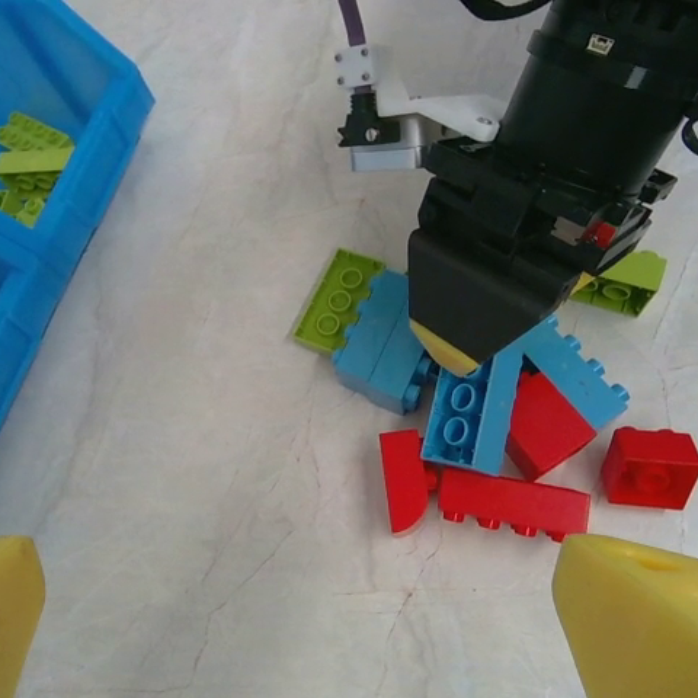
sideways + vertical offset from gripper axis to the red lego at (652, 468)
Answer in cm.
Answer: The sideways and vertical offset from the gripper's axis to the red lego at (652, 468) is 15.9 cm to the right and 8.5 cm down.
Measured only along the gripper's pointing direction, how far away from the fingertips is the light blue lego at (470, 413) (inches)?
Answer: Something like 6.2 in.
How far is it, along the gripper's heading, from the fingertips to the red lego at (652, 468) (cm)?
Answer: 13.4 cm.
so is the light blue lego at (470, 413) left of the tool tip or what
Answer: no
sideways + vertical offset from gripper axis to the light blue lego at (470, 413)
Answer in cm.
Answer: It's 8.2 cm to the right and 7.0 cm down in the gripper's frame.
